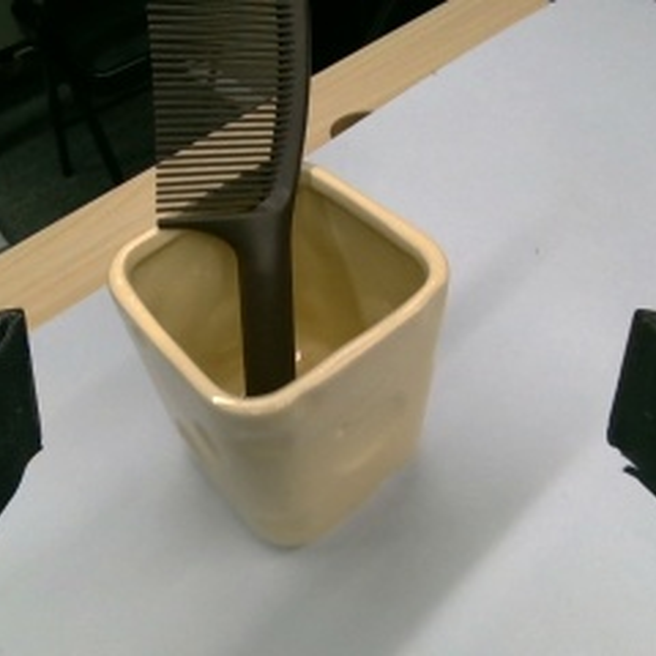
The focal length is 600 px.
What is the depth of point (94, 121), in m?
1.078
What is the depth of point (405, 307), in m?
0.159
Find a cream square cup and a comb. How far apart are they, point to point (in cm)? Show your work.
Cream square cup: pixel (299, 446), depth ≈ 16.3 cm
Comb: pixel (230, 47), depth ≈ 17.6 cm
Difference in the image plane ≈ 11.8 cm
Depth difference = 17.6 − 16.3 = 1.3 cm
Distance = √(difference in the image plane² + depth difference²) = √(11.8² + 1.3²) = 11.9 cm
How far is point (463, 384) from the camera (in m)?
0.269
